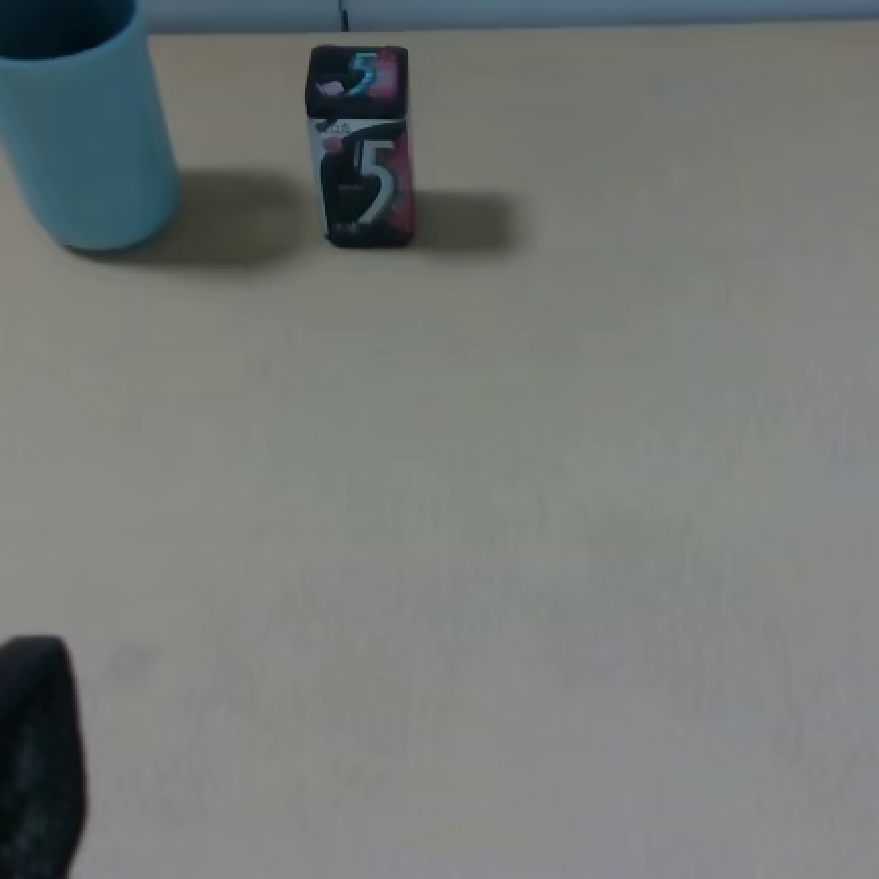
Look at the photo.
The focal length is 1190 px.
Prompt: Approach-axis distance from fingertips to the box seen at <359, 145>, please.
Response: Along the gripper's pointing direction, the box seen at <359, 145> lies ahead of the fingertips by 41.2 centimeters.

Prompt: The gripper needs to line up with the box seen at <359, 145>; what side-to-side move does that take?
Response: I need to move sideways to line up with the box seen at <359, 145>, and the move is 6.0 centimeters left.

